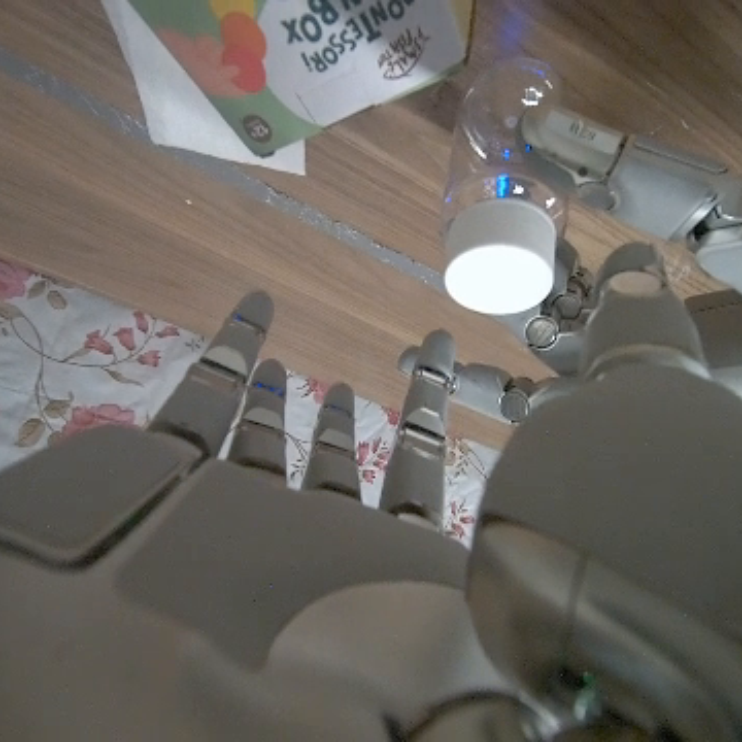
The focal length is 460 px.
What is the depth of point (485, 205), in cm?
15.5
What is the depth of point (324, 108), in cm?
16.6
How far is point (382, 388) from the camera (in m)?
0.591
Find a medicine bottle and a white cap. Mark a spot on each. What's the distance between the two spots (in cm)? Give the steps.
Medicine bottle: pixel (512, 128), depth ≈ 15.6 cm
White cap: pixel (501, 264), depth ≈ 15.4 cm
Difference across the image ≈ 4.4 cm
Depth difference = 15.6 - 15.4 = 0.2 cm
Total distance = sqrt(difference across the image^2 + depth difference^2) = sqrt(4.4^2 + 0.2^2) = 4.4 cm
